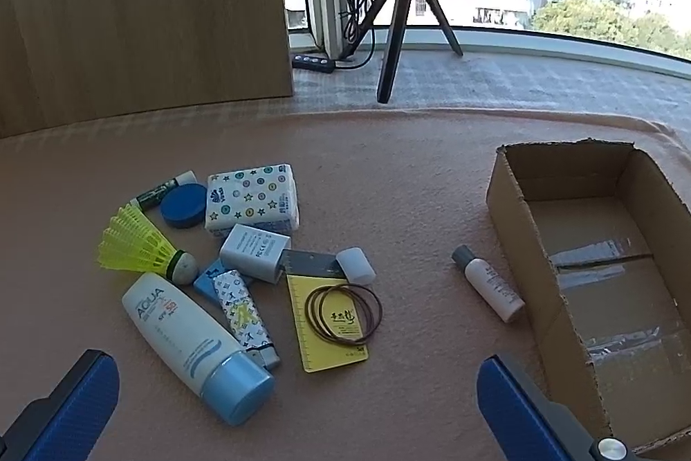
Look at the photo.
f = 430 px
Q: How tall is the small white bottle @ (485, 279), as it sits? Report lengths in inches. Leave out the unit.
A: 0.8
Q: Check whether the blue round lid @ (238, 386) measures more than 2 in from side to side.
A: No
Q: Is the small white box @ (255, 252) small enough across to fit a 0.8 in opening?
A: No
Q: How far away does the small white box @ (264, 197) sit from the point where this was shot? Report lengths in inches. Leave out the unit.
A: 13.8
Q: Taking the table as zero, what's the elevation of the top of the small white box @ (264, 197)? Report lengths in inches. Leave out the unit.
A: 1.6
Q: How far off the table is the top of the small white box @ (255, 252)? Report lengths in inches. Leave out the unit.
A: 1.2
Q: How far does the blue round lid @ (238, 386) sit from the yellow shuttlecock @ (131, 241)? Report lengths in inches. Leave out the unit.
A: 5.9
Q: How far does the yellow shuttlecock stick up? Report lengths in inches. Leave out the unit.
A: 2.2
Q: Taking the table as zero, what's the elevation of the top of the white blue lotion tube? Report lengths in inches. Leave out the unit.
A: 1.2
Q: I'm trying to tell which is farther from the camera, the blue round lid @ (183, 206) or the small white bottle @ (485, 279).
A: blue round lid
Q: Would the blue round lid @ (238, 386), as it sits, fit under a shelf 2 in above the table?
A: Yes
